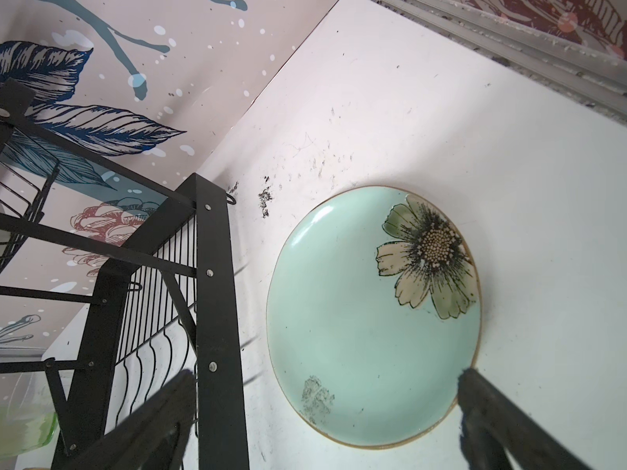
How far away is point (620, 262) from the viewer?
14.7 cm

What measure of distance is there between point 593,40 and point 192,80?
544 mm

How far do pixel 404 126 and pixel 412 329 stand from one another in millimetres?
190

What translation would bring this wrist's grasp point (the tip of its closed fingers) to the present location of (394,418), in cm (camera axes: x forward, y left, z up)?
(8.7, -5.3, -7.0)

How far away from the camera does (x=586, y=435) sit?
0.449ft

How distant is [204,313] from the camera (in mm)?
275

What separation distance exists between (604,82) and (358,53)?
263 millimetres

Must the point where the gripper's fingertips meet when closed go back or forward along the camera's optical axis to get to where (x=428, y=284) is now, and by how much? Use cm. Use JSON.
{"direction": "forward", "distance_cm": 10.6}

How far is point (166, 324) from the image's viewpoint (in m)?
0.387

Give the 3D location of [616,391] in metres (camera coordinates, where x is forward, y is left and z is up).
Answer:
(0.135, -0.165, -0.079)

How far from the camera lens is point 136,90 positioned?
0.469 m

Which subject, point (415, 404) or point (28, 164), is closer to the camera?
point (415, 404)

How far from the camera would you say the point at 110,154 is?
52.6 cm

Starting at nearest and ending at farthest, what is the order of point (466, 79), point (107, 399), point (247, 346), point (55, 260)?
point (466, 79) < point (247, 346) < point (107, 399) < point (55, 260)

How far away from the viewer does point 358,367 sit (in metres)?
0.216

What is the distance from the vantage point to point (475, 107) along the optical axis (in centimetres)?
23.0

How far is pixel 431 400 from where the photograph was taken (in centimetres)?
17.1

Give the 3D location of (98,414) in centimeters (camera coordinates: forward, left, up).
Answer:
(38.3, 29.4, -23.2)

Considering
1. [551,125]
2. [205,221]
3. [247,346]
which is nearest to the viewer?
[551,125]

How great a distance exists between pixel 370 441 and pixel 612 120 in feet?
0.875

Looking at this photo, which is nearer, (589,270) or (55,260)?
(589,270)

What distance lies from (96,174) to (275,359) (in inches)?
21.11

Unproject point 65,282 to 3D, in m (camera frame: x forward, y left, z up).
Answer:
(0.680, 0.604, -0.107)

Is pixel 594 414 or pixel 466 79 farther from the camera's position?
pixel 466 79

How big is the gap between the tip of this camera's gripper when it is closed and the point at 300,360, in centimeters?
16.3

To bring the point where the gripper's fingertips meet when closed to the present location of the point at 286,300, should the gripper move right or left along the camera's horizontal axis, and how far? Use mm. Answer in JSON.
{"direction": "left", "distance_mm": 31}

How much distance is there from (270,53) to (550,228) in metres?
0.505
